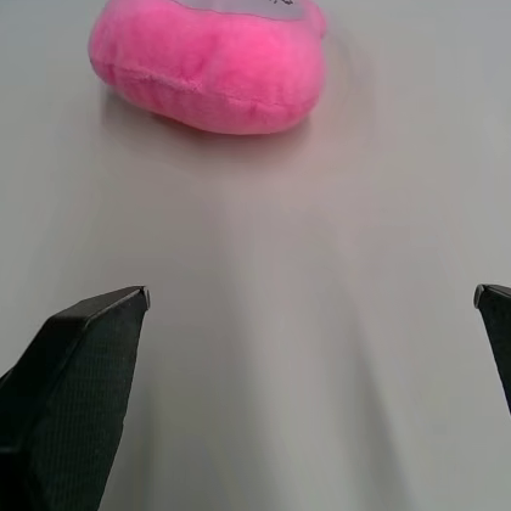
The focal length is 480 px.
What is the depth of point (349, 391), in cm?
16.2
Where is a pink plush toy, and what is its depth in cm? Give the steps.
Pixel: (215, 54)
Edges: (93, 28), (323, 78)
Span in pixels = √((323 − 93)² + (78 − 28)²) = 235 px
Actual span ≈ 9.1 cm
Depth = focal length × actual span ÷ span in pixels = 480 × 9.1 ÷ 235 = 18.6 cm
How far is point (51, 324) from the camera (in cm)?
7.3
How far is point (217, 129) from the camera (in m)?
0.197
